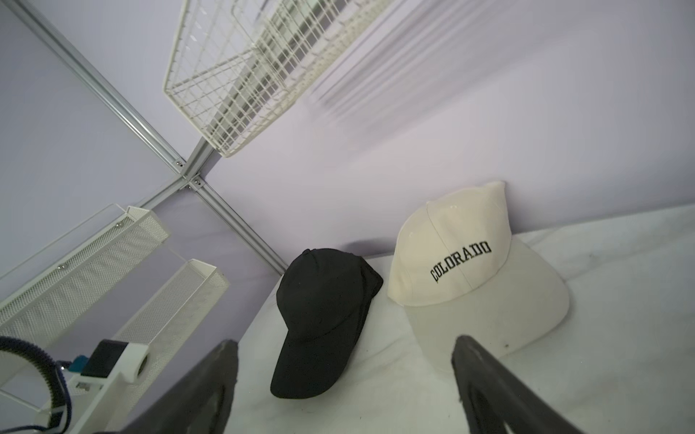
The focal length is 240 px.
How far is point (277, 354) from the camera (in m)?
0.505
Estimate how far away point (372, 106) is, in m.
0.351
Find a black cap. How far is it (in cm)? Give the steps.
Location: (329, 285)
Edges: (279, 309), (356, 343)
Span in pixels = √((356 - 279)² + (343 - 309)²) = 84 px
True span ≈ 14.5 cm
Distance from the camera = focal length × true span / span in pixels = 240 × 14.5 / 84 = 41.4 cm
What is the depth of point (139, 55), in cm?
47.4
